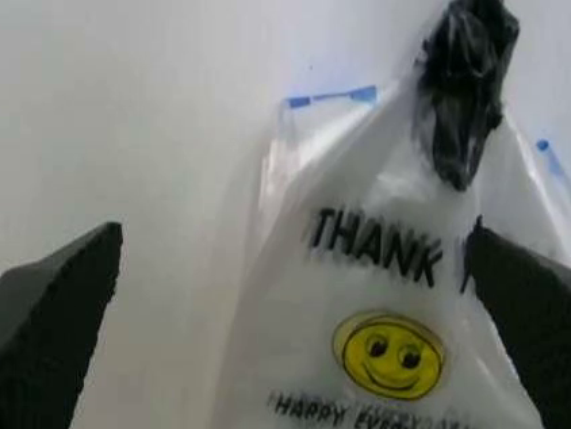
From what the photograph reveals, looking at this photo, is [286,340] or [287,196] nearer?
[287,196]

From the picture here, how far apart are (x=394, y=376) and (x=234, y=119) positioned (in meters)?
0.25

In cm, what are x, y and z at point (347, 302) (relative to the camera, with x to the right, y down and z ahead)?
(5.8, 6.3, 42.1)

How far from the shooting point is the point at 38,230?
0.37 m

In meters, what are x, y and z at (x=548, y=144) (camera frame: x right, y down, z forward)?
(0.262, -0.052, 0.458)

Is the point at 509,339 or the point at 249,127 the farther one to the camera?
the point at 249,127

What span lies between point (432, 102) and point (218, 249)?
214mm

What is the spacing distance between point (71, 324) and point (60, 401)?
12 millimetres

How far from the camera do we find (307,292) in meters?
0.41

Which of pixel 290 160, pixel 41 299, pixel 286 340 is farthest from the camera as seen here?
pixel 286 340

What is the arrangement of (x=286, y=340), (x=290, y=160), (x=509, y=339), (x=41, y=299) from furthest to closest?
(x=286, y=340)
(x=290, y=160)
(x=509, y=339)
(x=41, y=299)

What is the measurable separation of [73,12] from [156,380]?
0.27 metres

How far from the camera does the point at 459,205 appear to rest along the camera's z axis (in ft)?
1.36

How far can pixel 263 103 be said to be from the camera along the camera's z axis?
1.281 ft

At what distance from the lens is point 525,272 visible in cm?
10.3

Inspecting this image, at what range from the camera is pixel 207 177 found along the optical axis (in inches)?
15.57

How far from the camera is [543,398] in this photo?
0.320 feet

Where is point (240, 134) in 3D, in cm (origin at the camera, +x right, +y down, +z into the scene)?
(-4.1, -5.3, 39.3)

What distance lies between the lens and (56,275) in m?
0.09

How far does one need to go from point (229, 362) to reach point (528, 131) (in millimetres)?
339

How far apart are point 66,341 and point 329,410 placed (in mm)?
379

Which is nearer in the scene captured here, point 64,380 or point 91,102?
point 64,380

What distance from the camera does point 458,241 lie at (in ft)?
1.39
